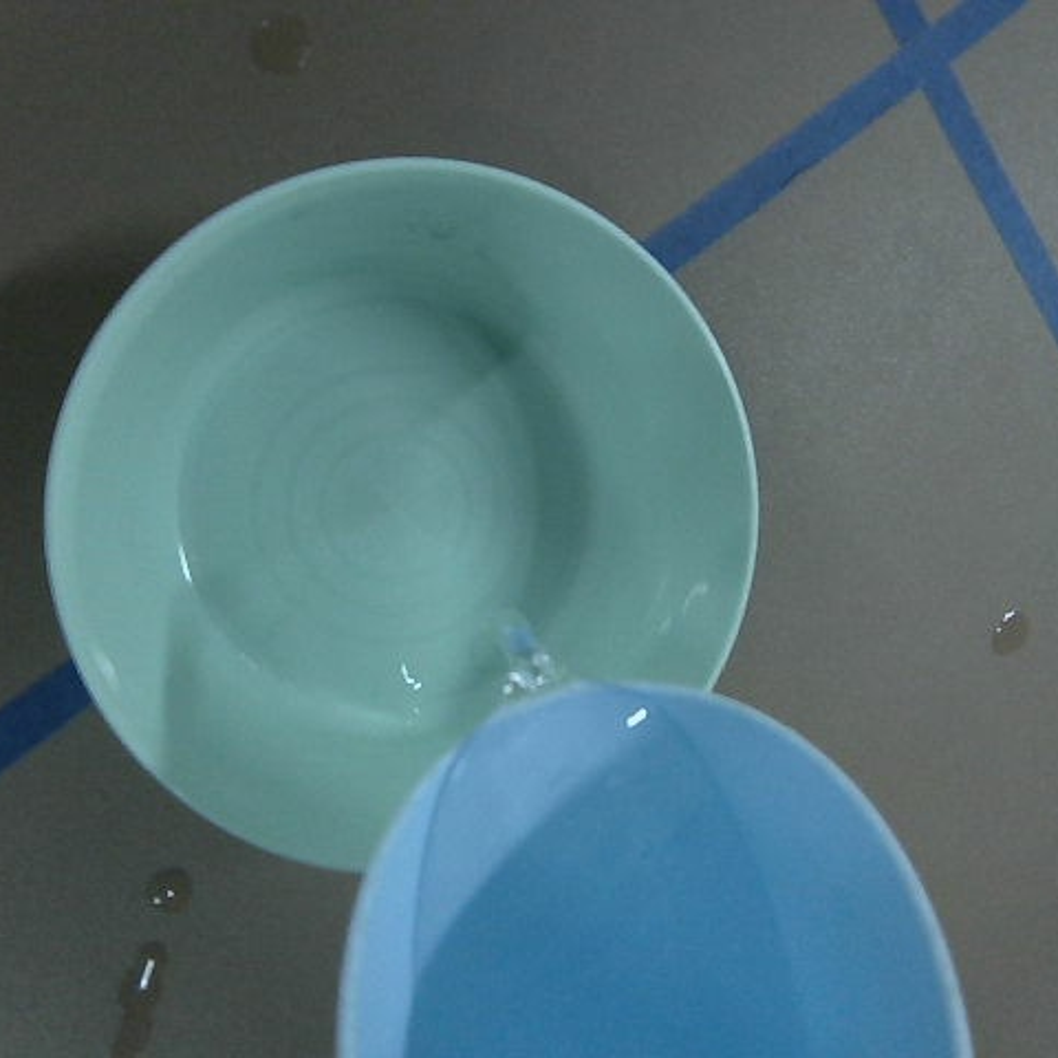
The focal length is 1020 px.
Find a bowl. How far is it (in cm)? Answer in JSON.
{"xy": [389, 497], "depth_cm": 20.8}
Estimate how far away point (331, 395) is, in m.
0.203
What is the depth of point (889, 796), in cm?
25.6
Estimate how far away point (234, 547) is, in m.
0.199
